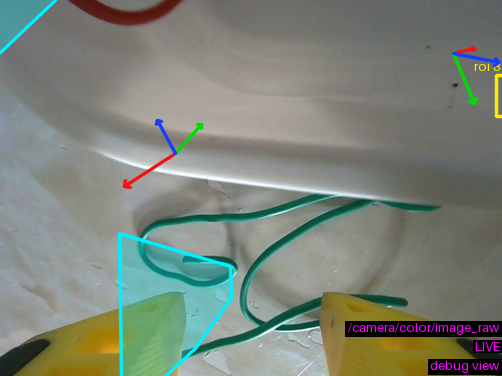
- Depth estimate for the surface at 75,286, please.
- 167 millimetres from the camera.
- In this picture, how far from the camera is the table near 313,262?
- 123 millimetres or so.
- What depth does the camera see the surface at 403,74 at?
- I'd say 90 millimetres.
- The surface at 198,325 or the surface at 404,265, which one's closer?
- The surface at 404,265 is closer.
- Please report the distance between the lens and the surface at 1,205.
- 161 millimetres from the camera.
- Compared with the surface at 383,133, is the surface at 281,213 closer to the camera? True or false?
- False
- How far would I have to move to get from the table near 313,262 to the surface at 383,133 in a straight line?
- Around 56 millimetres, point to point.
